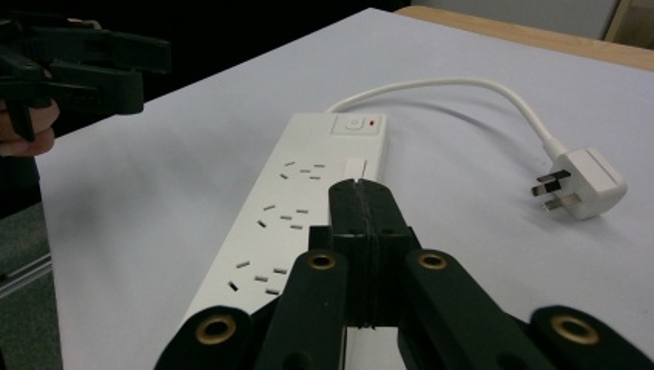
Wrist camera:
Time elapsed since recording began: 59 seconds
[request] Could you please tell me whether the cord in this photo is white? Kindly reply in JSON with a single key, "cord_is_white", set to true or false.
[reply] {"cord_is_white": true}
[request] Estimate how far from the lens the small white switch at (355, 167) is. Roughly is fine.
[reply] roughly 235 millimetres
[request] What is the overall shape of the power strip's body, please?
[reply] A long rectangle.
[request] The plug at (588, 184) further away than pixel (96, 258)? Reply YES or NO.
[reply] NO
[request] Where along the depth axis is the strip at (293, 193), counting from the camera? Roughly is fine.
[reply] roughly 228 millimetres
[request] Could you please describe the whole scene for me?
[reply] A white power strip lies on a pale tabletop, with its cord curving round to a plug on the right. The dark jaws of a gripper reach in from the bottom of the view, and part of another dark gripper can be seen at the upper left with a hand's fingers beside it.
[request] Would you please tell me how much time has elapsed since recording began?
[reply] 59 seconds have elapsed since recording began.
